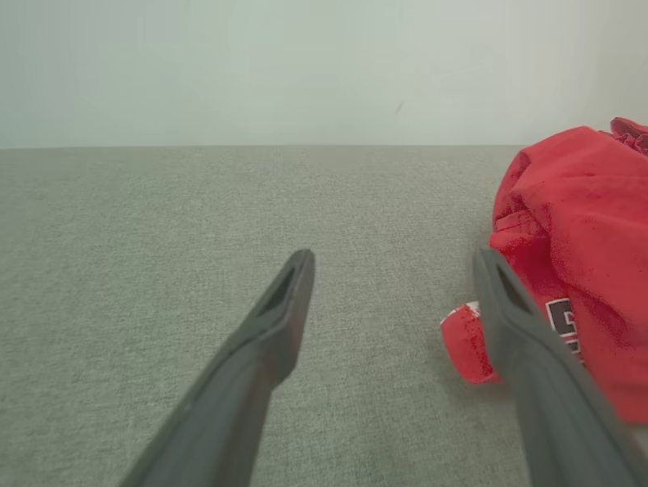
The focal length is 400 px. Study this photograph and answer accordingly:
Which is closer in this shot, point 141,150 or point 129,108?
point 141,150

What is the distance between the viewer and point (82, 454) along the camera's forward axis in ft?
0.529

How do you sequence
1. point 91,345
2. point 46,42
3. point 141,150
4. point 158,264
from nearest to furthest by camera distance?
1. point 91,345
2. point 158,264
3. point 141,150
4. point 46,42

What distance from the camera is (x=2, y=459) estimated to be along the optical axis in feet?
0.526

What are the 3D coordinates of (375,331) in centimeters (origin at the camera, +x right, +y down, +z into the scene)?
(2.7, 4.6, 20.4)

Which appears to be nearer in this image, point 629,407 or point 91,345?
point 629,407

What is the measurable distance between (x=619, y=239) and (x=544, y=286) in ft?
0.136

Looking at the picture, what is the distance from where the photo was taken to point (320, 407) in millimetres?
174

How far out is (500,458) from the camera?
0.156 metres

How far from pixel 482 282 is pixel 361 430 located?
4.06 inches

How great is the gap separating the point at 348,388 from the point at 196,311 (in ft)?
0.295

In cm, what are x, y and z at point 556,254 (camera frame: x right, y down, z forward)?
(11.3, 0.5, 17.6)

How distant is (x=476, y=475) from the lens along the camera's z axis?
15.1 centimetres

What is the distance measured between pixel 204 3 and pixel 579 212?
0.490 meters

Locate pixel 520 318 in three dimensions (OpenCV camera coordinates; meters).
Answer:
(0.041, 0.016, 0.076)

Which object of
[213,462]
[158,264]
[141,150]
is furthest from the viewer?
[141,150]

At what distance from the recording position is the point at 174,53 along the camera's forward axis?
51.3 cm

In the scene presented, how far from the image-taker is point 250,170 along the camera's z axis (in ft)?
1.164

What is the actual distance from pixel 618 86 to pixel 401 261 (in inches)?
25.45

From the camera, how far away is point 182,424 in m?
0.064

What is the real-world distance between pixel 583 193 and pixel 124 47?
0.530m

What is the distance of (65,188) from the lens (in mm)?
321
